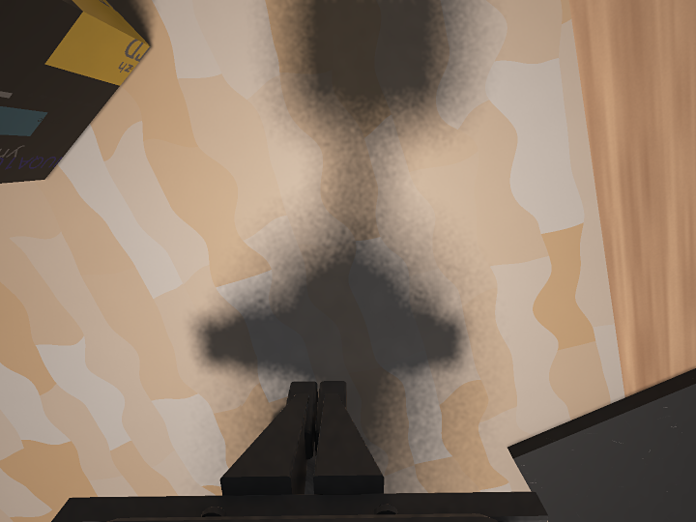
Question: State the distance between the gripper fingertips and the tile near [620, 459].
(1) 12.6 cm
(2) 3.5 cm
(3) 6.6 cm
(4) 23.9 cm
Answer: 1

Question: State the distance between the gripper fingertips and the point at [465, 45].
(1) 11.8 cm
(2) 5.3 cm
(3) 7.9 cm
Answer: 1

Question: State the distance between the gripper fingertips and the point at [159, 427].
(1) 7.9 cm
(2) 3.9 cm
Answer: 1

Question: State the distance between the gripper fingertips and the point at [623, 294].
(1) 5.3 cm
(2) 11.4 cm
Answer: 2

